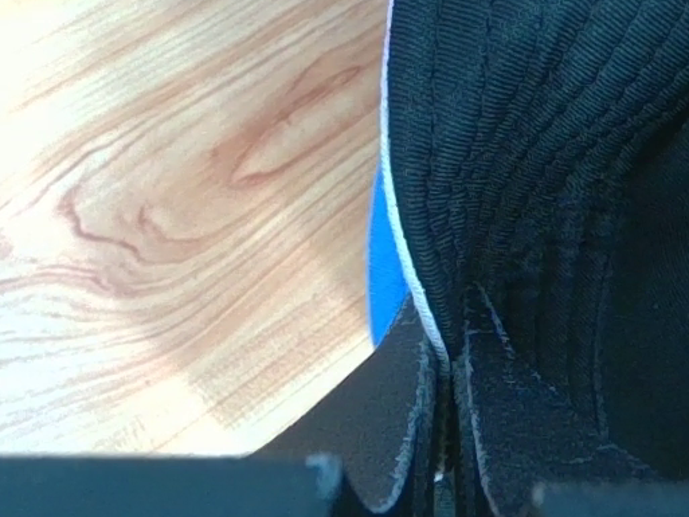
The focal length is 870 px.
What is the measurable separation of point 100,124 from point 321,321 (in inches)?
3.23

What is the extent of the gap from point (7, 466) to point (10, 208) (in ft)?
0.705

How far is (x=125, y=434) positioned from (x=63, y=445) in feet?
0.051

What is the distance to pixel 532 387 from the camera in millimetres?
98

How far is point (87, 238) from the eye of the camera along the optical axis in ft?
0.796

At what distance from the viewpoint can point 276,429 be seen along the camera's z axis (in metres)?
0.258

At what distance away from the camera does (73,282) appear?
0.243m

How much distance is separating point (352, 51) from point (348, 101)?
0.58 inches

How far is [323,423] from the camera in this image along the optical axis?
91mm

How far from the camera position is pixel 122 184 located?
0.798ft

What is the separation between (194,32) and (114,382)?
9.7 cm

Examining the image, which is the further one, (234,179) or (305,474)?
(234,179)

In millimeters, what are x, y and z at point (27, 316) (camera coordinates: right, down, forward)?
(-82, 15, 241)

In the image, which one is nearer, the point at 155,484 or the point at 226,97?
the point at 155,484

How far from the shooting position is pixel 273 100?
0.250 m

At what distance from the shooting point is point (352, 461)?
79 millimetres

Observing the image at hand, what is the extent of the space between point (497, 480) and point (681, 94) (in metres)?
0.157

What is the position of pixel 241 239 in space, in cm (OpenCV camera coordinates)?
(-2.8, -0.6, 25.2)

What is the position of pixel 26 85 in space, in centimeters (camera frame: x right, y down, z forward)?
(-8.2, -4.6, 23.6)

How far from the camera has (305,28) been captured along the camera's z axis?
0.822 ft

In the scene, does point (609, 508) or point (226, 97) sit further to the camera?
point (226, 97)
